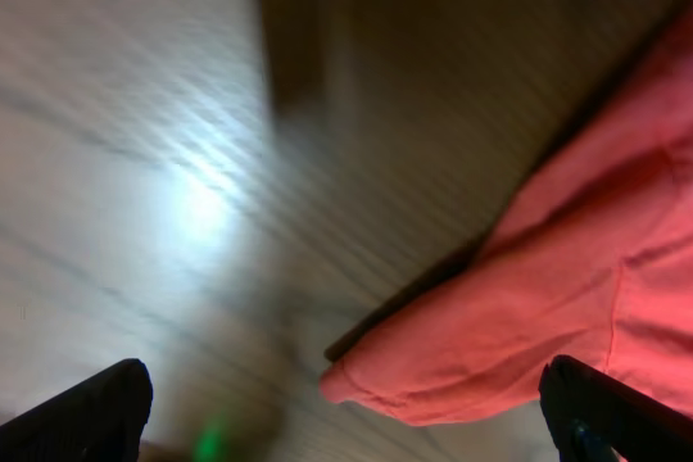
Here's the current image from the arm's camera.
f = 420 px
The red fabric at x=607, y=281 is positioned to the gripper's right.
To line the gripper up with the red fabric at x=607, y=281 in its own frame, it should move 12.3 cm right and 3.4 cm down.
